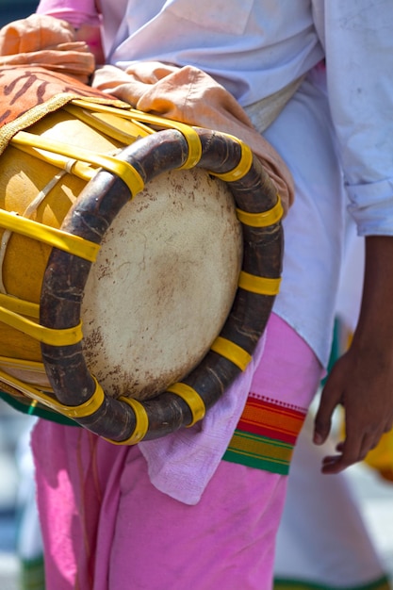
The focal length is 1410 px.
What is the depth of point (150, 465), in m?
1.629
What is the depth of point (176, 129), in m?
1.476
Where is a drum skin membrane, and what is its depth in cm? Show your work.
Location: (162, 284)
Edges: (117, 395), (205, 172)
Apparent size = √((205 − 117)² + (395 − 172)²) = 240 px
Physical size ≈ 25.9 cm
Depth = focal length × physical size / apparent size = 1410 × 25.9 / 240 = 152.2 cm
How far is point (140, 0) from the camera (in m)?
1.673
